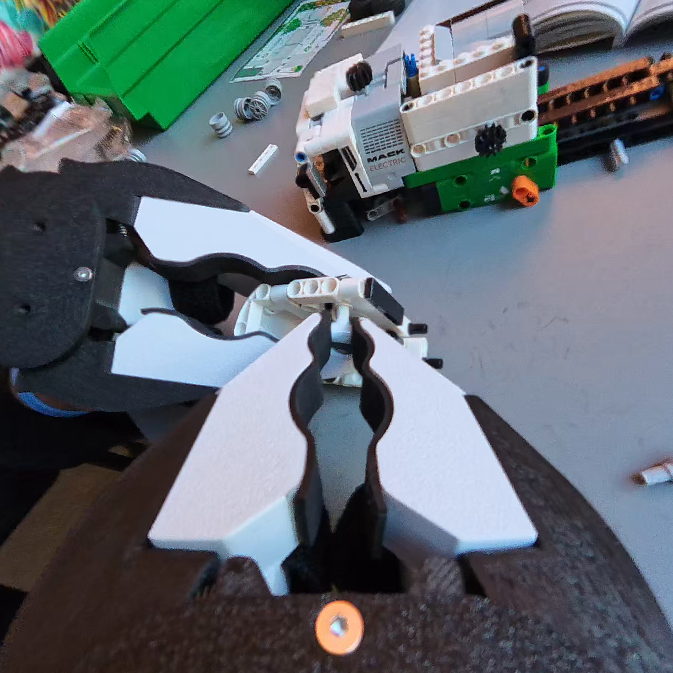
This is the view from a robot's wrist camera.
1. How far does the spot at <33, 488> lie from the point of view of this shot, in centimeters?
The spot at <33, 488> appears at a camera distance of 27.9cm.
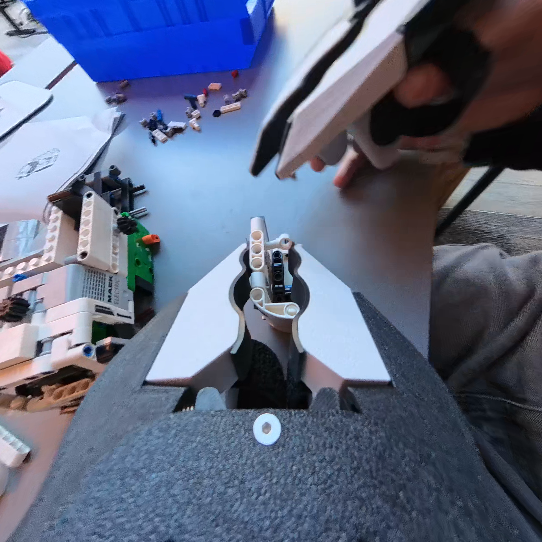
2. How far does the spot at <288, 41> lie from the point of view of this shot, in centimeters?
The spot at <288, 41> appears at a camera distance of 32.2cm.
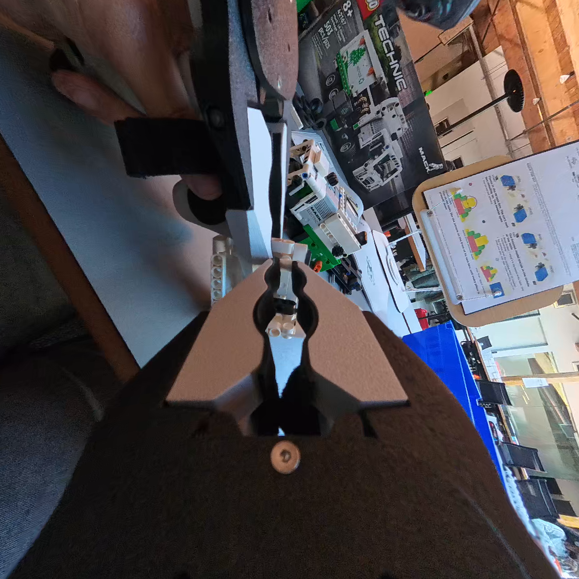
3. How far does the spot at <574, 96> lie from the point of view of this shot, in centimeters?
The spot at <574, 96> appears at a camera distance of 429.5cm.
